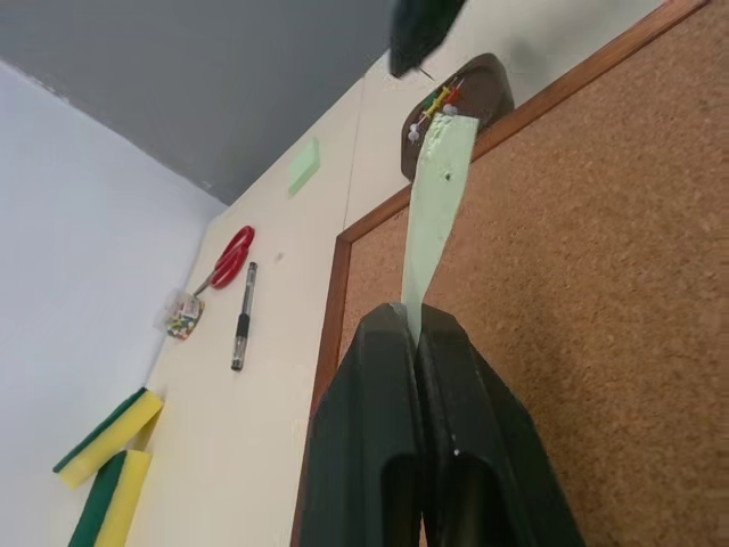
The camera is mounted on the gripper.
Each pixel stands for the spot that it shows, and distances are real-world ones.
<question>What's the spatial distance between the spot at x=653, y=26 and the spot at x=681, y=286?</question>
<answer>Roughly 13.7 cm.</answer>
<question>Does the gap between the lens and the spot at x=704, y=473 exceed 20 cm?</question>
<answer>No.</answer>
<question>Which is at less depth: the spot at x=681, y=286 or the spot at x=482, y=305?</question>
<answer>The spot at x=681, y=286, it seems.</answer>
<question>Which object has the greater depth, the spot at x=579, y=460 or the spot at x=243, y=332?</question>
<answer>I think the spot at x=243, y=332.</answer>
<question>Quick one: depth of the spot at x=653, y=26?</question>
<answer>Roughly 20.3 cm from the viewpoint.</answer>
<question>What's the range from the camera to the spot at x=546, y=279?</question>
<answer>It's about 18.1 cm away.</answer>
